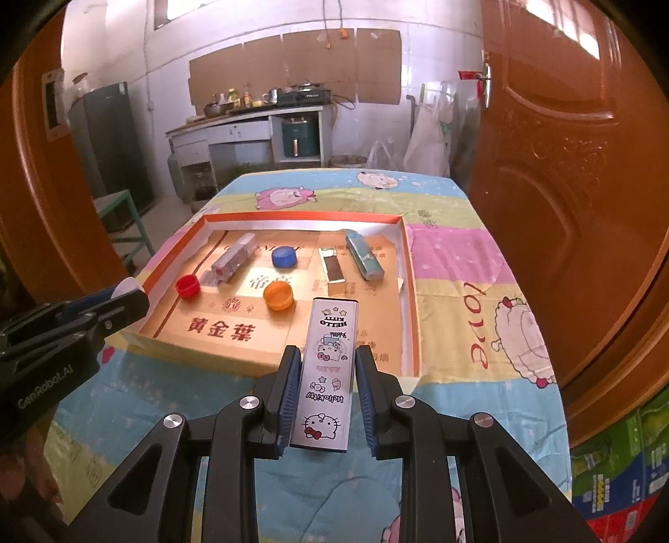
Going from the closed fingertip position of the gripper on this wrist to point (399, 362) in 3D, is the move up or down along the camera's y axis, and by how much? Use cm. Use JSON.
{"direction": "down", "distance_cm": 2.8}

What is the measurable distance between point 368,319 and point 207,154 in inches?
74.09

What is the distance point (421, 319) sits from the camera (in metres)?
0.241

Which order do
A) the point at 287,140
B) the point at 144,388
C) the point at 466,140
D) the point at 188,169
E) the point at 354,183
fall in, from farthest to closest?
the point at 188,169, the point at 287,140, the point at 466,140, the point at 354,183, the point at 144,388

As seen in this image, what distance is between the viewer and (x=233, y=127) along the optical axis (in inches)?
54.37

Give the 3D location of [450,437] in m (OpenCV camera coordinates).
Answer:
(0.038, 0.047, 0.064)

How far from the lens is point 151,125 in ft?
5.814

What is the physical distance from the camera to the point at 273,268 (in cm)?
30.1

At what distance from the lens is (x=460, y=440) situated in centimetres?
6.3

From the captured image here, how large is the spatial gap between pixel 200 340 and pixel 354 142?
1958 millimetres

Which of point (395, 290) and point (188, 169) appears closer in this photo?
point (395, 290)

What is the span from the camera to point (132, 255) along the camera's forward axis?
1311 millimetres

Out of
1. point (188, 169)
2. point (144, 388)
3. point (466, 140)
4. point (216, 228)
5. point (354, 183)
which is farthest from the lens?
point (188, 169)

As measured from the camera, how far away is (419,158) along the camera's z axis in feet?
4.059

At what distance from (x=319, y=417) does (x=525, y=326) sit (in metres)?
0.250

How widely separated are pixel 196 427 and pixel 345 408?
0.063 meters

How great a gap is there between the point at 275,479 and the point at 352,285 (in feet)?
0.655

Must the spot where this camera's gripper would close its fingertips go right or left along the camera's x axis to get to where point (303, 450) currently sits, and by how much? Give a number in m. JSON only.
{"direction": "left", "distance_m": 0.020}

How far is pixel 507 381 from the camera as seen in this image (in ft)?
0.593

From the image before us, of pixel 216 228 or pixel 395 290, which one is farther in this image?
pixel 216 228

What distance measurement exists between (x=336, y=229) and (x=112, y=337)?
332mm

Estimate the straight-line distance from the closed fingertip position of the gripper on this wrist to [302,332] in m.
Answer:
0.108

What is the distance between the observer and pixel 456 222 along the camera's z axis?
1.245ft

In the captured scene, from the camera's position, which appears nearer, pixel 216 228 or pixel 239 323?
pixel 239 323

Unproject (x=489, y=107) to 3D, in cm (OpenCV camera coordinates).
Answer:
(56.4, -63.2, 61.3)

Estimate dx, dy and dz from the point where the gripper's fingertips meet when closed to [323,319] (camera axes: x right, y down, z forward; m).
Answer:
(-0.004, -0.019, 0.002)

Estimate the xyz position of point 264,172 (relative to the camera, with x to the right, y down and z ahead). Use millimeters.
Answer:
(-168, -292, 601)
